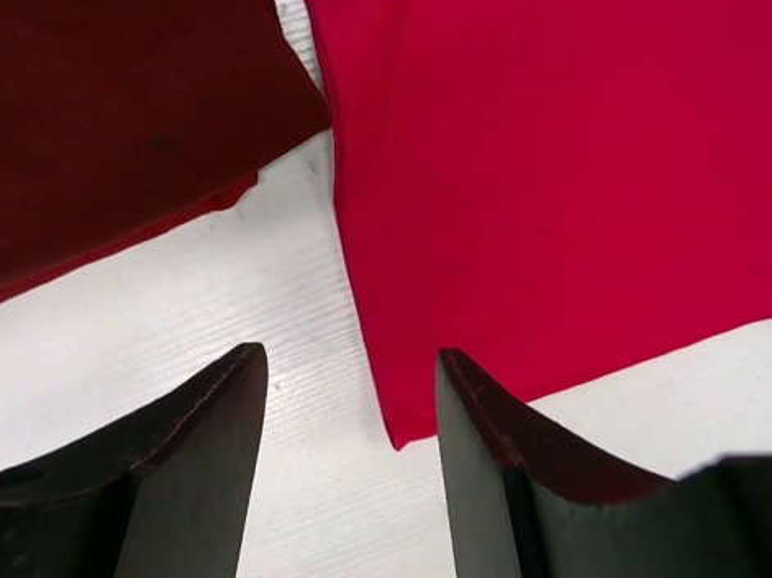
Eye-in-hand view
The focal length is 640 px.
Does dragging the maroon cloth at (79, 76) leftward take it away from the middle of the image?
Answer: Yes
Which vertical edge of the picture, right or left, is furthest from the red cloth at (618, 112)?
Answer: Left
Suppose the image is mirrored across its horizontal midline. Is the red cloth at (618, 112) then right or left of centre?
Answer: Right
